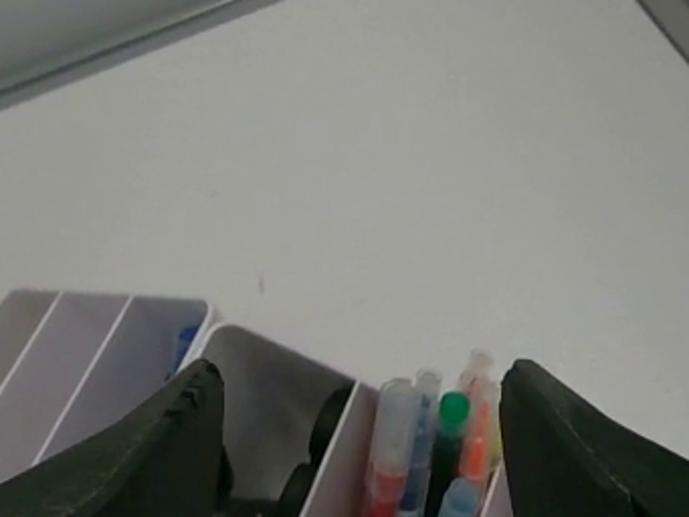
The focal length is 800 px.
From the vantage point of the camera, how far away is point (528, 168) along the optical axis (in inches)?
16.92

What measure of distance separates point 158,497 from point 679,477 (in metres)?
0.06

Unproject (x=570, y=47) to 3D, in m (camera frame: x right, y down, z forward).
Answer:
(0.135, -0.126, 0.469)

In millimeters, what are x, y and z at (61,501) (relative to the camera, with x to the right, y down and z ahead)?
(-30, 25, 84)

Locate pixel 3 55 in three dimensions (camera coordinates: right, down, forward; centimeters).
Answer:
(-25.2, -15.0, 59.1)

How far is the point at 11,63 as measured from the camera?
23.55 inches

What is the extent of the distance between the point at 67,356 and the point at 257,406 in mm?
98

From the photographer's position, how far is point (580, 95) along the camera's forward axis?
1.471ft

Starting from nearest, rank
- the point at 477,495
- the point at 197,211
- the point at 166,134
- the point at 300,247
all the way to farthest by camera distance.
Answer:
the point at 477,495
the point at 300,247
the point at 197,211
the point at 166,134

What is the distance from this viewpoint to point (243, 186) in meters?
0.47

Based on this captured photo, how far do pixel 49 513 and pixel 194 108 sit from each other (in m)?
0.45

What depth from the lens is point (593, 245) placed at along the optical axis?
397 mm

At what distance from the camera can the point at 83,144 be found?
1.691 feet

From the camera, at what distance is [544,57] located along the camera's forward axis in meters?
0.47

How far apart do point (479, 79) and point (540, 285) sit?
145 mm

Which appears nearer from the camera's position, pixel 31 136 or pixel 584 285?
pixel 584 285

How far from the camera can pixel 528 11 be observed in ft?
1.61

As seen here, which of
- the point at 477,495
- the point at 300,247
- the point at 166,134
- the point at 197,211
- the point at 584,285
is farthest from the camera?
the point at 166,134

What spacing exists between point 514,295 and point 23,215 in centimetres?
30.3

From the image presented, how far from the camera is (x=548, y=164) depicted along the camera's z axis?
42.9 cm

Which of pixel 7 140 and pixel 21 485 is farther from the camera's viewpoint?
pixel 7 140

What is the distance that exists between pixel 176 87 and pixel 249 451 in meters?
0.31

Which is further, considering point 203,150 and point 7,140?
point 7,140
